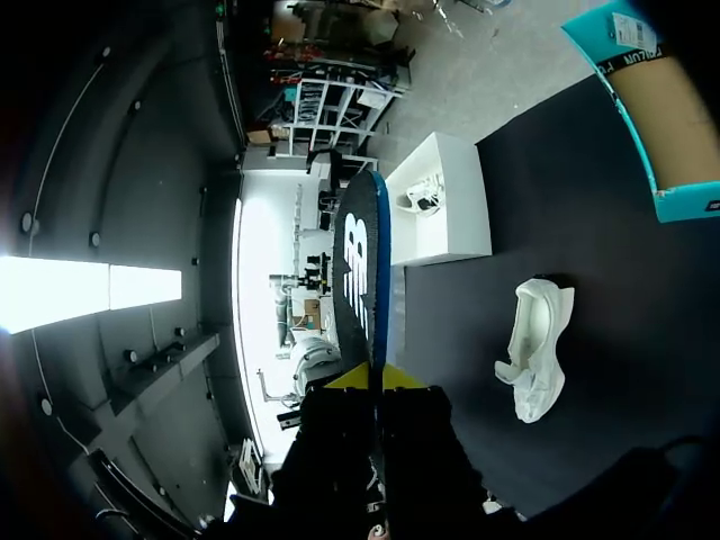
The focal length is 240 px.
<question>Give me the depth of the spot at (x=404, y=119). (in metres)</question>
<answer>The depth is 2.568 metres.</answer>
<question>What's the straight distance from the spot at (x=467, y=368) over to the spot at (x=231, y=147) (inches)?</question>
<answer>Roughly 204.1 inches.</answer>
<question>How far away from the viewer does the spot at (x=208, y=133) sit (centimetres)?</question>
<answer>About 276.7 centimetres from the camera.</answer>
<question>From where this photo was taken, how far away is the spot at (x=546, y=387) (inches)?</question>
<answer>11.9 inches.</answer>
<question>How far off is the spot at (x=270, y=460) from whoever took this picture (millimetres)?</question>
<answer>I'd estimate 4186 millimetres.</answer>
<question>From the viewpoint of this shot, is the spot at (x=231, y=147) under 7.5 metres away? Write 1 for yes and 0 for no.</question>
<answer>1</answer>
